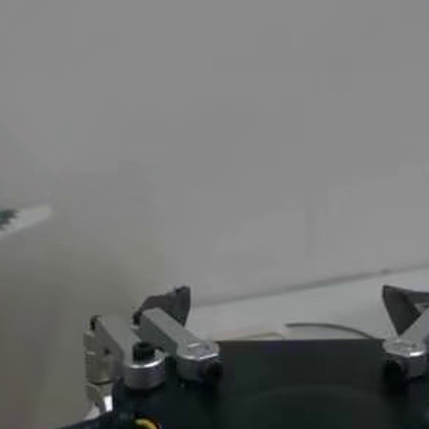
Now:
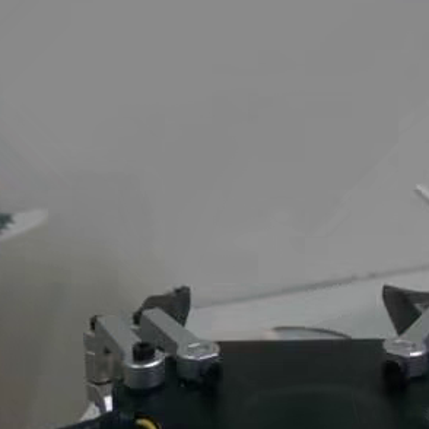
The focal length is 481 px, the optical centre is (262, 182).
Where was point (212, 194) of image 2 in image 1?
[219, 189]
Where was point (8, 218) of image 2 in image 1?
[10, 213]
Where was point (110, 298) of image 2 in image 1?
[115, 296]
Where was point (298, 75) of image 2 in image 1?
[305, 66]
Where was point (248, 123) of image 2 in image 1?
[255, 116]
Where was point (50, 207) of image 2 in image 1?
[55, 205]
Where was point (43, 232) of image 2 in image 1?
[47, 230]
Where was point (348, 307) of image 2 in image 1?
[359, 302]
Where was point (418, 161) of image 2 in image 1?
out of view
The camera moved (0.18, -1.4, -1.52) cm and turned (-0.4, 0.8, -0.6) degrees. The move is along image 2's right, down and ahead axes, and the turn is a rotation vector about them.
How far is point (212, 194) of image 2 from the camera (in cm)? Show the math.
In image 1: (219, 189)
Lens distortion: small
With the camera's turn undone = (219, 189) rotated by (0.4, -0.8, 0.6) degrees = (212, 185)
Disparity in y = 185 - 194 = -9 px, too small to triangulate
Depth by eye: about 73.7 cm
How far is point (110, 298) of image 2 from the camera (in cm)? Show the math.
In image 1: (115, 296)
Lens distortion: small
With the camera's turn undone = (115, 296) rotated by (0.4, -0.8, 0.6) degrees = (107, 291)
Disparity in y = 291 - 298 = -7 px, too small to triangulate
Depth by eye: about 77.5 cm
